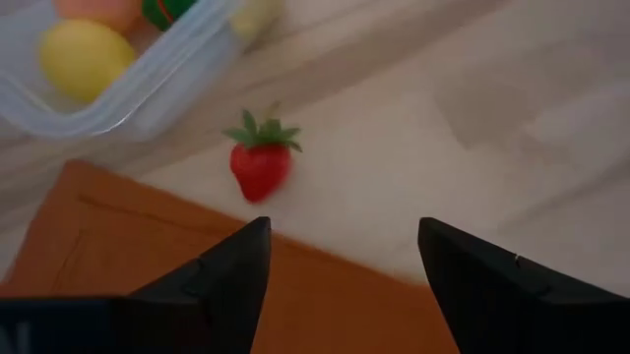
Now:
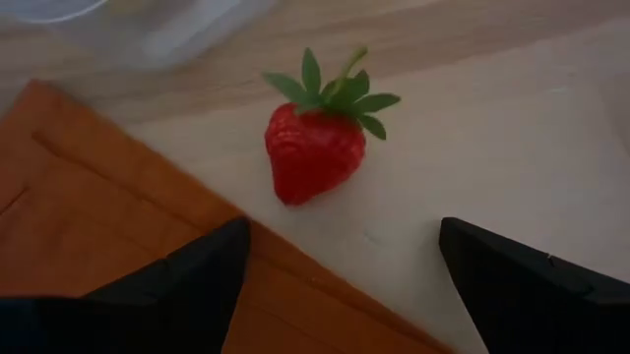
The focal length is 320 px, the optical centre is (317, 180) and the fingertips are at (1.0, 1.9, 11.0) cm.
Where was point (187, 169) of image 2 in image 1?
[186, 197]
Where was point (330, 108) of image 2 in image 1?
[265, 141]
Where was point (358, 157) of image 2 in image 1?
[288, 166]
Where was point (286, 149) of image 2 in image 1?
[245, 171]
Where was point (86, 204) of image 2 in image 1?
[125, 233]
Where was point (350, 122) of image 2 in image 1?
[279, 146]
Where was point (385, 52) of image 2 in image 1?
[299, 92]
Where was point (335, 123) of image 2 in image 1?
[269, 149]
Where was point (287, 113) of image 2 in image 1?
[240, 150]
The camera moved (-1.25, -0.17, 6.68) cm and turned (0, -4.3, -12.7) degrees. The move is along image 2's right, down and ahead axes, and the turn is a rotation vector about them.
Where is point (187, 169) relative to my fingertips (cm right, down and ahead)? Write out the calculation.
In image 1: (186, 197)
Lens distortion: small
With the camera's turn undone = (186, 197) rotated by (0, 4.3, 12.7) degrees = (213, 171)
Parallax in x = 213 − 187 = 26 px
Pixels from centre = 213 − 317 = -104 px
Depth = (focal length × move right − pixels from centre × move ahead) / parallax = (320 × (-1.25) − (-104) × 6.68) / 26 = (-400 − (-694.72)) / 26 = 294.72 / 26 = 11.3 cm
Right of the camera = (x − centre x) × depth / focal length = (187 − 317) × 11.3 / 320 = -4.6 cm
Down from the camera = (y − centre y) × depth / focal length = (169 − 180) × 11.3 / 320 = -0.4 cm
Offset = (right, down, depth) − fingertips = (-4.6, -0.4, 11.3) − (1.0, 1.9, 11.0) = (-5.6, -2.3, 0.3) cm
If I closed now, would that point be between the fingertips? no
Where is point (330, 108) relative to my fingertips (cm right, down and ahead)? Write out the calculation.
In image 1: (265, 141)
Lens distortion: small
With the camera's turn undone = (265, 141) rotated by (0, 4.3, 12.7) degrees = (299, 134)
Parallax in x = 299 − 330 = -31 px
Pixels from centre = 299 − 317 = -18 px
Depth = (focal length × move right − pixels from centre × move ahead) / parallax = (320 × (-1.25) − (-18) × 6.68) / (-31) = (-400 − (-120.24)) / (-31) = -279.76 / (-31) = 9.0 cm
Right of the camera = (x − centre x) × depth / focal length = (330 − 317) × 9.0 / 320 = 0.4 cm
Down from the camera = (y − centre y) × depth / focal length = (108 − 180) × 9.0 / 320 = -2.0 cm
Offset = (right, down, depth) − fingertips = (0.4, -2.0, 9.0) − (1.0, 1.9, 11.0) = (-0.6, -3.9, -2.0) cm
If I closed now, would that point be between the fingertips? no
